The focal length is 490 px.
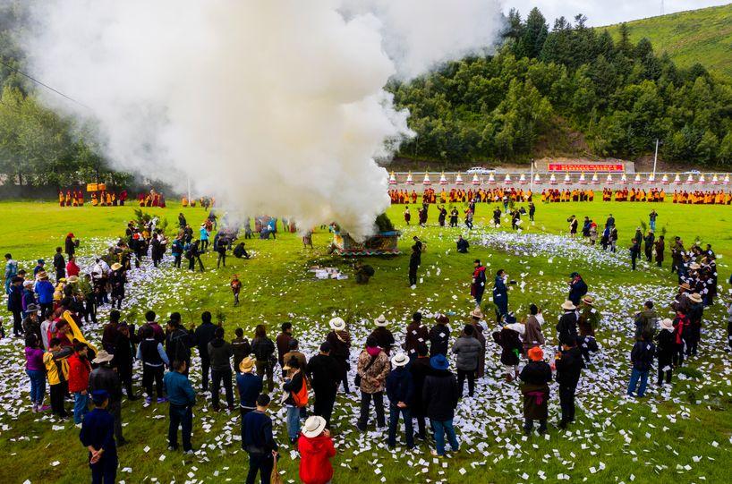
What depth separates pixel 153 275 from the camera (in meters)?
26.3

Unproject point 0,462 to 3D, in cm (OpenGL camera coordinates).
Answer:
(-790, -475, -1050)

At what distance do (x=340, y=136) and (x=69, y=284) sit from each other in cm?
1281

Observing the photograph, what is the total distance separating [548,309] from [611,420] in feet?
31.5

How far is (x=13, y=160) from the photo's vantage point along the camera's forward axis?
232ft

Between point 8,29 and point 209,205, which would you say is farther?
point 8,29

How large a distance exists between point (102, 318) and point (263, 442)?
14281 millimetres

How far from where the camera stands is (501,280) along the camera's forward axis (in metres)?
18.8

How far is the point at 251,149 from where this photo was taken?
21453 mm

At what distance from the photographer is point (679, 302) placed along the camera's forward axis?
16.6 m

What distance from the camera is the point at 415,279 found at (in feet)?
79.7

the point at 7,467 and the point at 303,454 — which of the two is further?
the point at 7,467

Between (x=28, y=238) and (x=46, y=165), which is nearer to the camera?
(x=28, y=238)

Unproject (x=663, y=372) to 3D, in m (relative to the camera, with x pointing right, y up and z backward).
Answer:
(9.11, -4.00, -14.89)

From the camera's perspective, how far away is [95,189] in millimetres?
64125

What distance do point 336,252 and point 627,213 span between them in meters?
39.3

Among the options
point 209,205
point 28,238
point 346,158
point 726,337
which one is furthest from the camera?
point 209,205

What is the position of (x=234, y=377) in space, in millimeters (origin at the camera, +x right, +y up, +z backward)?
(-3973, -4067, -14633)

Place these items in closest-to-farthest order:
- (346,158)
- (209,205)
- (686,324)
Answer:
1. (686,324)
2. (346,158)
3. (209,205)

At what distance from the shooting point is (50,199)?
7075 centimetres

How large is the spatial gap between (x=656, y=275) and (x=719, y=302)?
469 centimetres

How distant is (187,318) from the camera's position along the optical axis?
65.7 ft

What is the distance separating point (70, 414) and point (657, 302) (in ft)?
77.3
